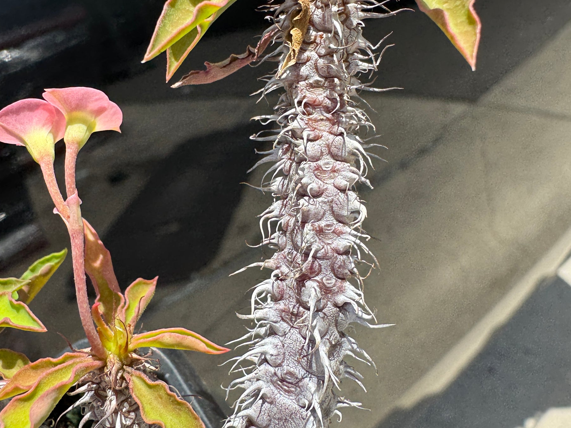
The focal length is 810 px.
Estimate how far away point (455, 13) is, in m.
0.106
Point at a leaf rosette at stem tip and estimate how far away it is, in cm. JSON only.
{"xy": [109, 363], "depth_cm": 13.3}
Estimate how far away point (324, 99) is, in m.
0.124
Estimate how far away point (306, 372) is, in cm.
12.6
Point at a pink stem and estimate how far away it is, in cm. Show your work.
Position in the image: (78, 248)
Edge pixels: (67, 141), (97, 356)
Size in pixels = √((97 − 67)² + (356 − 141)²) = 217 px
Real size ≈ 3.4 cm
Distance = focal length × real size / size in pixels = 810 × 3.4 / 217 = 12.7 cm
